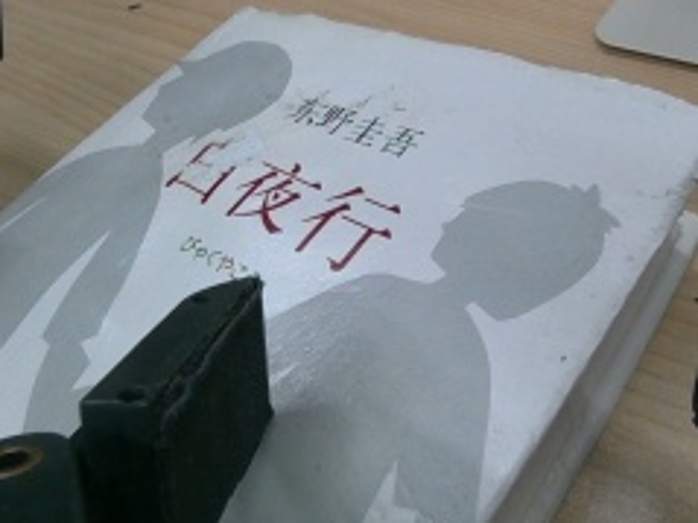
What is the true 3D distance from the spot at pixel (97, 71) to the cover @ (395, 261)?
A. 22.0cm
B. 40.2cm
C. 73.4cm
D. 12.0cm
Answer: A. 22.0cm
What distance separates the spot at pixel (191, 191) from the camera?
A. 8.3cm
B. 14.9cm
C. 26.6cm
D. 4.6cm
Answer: B. 14.9cm
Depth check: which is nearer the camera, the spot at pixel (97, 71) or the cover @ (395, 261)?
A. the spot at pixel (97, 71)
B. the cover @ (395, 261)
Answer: B. the cover @ (395, 261)
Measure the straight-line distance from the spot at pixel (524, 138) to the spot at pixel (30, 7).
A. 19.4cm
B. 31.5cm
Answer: B. 31.5cm
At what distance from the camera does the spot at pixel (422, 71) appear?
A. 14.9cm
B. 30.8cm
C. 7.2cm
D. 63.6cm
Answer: A. 14.9cm
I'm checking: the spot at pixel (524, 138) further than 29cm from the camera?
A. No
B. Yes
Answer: A. No
